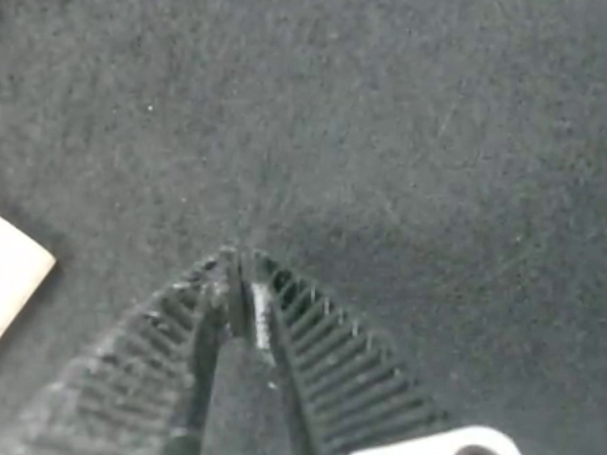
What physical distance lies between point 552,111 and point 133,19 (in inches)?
4.09

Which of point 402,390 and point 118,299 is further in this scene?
point 118,299

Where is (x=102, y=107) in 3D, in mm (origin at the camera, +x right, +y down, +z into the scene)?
(-46, -28, 139)

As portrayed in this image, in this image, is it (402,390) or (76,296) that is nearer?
(402,390)

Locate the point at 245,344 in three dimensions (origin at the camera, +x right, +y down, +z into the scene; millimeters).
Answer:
(-13, 27, 143)

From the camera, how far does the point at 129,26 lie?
0.455 feet

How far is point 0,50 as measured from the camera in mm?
135

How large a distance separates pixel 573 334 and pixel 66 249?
124 mm

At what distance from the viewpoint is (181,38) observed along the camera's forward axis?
0.14 meters

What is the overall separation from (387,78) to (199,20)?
4.7cm

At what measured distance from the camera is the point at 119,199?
0.461 feet

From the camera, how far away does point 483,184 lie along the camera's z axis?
0.15 metres

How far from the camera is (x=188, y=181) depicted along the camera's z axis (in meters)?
0.14

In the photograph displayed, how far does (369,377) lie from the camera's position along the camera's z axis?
0.317 ft

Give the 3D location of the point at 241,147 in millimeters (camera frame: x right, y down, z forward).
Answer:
(-15, -19, 143)

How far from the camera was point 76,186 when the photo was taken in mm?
139

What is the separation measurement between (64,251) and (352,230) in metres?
0.07

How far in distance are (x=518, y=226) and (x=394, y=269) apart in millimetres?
33

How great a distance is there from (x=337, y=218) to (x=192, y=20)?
5.8cm

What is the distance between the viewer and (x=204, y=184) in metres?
0.14
